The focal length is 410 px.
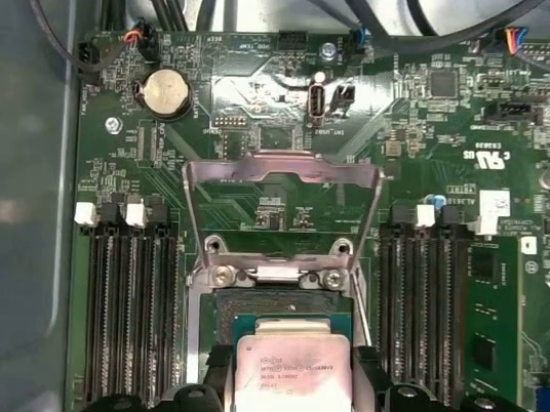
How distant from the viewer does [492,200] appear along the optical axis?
178 millimetres

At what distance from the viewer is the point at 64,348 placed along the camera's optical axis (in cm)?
17.2

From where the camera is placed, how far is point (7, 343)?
13.8cm

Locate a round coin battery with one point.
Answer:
(166, 91)

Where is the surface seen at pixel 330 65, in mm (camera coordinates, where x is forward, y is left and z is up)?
(182, -25, 63)

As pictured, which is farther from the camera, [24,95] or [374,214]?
[374,214]

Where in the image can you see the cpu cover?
(281, 167)

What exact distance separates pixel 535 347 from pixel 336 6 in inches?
7.07

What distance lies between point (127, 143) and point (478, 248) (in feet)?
0.502

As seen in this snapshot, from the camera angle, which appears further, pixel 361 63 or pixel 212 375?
pixel 361 63

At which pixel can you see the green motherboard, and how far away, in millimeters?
(435, 138), 180 millimeters

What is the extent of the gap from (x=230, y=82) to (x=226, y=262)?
8.0 cm

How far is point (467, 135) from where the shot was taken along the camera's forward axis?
18.0 cm

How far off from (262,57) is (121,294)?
0.395 feet

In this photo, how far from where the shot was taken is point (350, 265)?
17.5cm

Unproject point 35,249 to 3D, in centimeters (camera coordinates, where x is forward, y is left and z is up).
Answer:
(15.5, 9.2, -1.7)

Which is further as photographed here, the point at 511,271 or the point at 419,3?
the point at 419,3

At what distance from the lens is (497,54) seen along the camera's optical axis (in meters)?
0.183

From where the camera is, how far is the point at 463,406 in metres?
0.108

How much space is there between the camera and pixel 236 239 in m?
0.176
